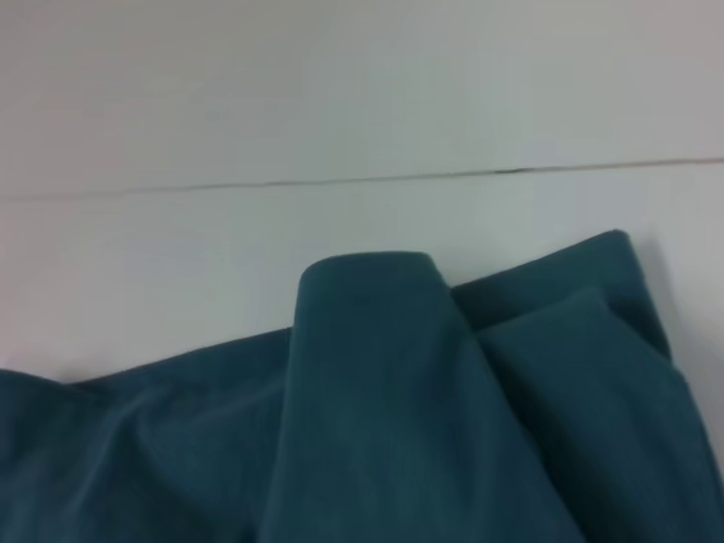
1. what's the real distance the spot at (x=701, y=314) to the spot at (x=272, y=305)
approx. 16.9 cm
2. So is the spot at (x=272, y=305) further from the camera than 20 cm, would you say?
yes
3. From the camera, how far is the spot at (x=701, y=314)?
approx. 25.8 cm
